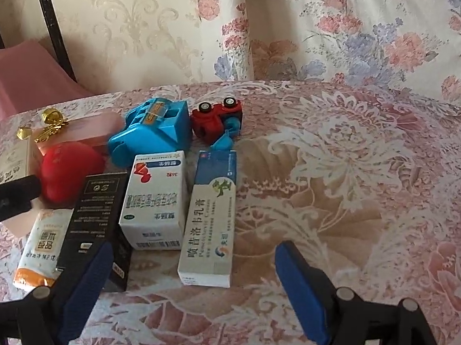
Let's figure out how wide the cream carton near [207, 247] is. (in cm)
roughly 3.1 cm
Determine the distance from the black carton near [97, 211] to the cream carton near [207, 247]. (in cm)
8.0 cm
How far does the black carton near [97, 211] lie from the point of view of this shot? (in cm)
Roughly 16.4 cm.
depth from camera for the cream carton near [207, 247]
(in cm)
It's 15.3 cm away.
